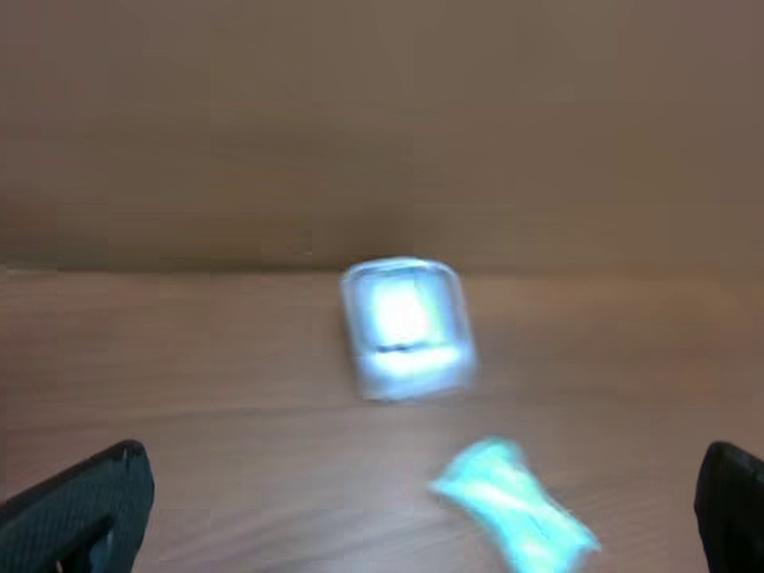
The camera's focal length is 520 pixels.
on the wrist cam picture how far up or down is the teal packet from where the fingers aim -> 32.5 cm down
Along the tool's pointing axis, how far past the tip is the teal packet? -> 30.2 cm
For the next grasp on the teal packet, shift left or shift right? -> right
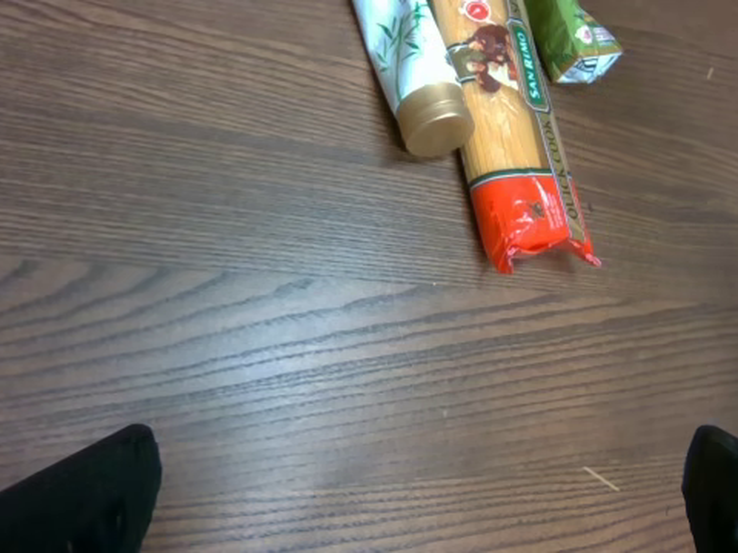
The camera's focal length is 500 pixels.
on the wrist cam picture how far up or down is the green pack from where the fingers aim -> 6.1 cm up
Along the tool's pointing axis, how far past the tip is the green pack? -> 35.6 cm
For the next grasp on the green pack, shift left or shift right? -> right
